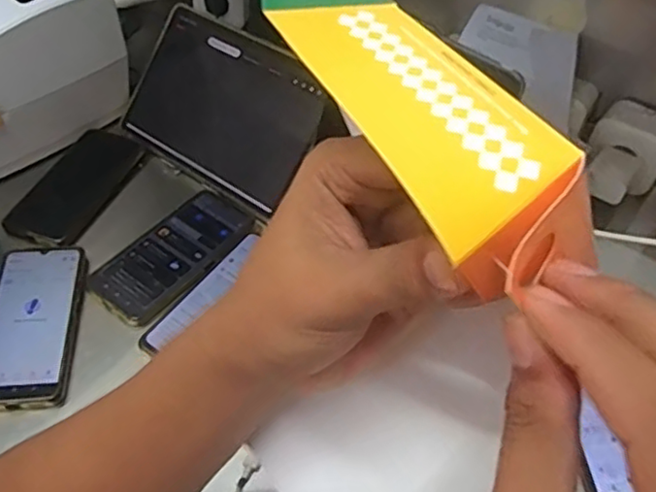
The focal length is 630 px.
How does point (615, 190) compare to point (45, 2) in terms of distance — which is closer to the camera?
point (45, 2)

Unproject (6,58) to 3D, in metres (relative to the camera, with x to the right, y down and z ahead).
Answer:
(-0.323, -0.188, 0.618)

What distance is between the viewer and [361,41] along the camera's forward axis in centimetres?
20.5

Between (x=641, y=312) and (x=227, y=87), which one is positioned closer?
(x=641, y=312)

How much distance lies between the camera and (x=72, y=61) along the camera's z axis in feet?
2.222

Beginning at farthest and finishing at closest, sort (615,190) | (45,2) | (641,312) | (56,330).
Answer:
(615,190) > (45,2) > (56,330) > (641,312)

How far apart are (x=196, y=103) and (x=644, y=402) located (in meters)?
0.690

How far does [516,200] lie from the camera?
0.566 feet

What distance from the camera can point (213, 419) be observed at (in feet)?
0.923

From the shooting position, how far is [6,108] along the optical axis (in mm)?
642

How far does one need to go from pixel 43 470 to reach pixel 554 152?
12.16 inches

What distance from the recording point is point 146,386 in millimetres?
302

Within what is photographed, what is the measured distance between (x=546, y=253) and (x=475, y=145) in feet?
0.127

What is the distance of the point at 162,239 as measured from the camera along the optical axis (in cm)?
64.7

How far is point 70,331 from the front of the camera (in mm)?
573

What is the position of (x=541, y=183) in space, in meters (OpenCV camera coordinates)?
(0.057, -0.017, 0.174)

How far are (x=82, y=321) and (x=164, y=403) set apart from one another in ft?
1.085

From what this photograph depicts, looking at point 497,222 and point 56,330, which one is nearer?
point 497,222

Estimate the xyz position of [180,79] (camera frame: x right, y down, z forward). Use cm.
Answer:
(-17.8, -20.2, 75.9)

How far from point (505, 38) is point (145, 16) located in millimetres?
540

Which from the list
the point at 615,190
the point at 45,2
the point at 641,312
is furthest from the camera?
the point at 615,190

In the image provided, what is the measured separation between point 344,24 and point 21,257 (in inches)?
20.48

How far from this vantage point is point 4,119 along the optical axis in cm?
65.0
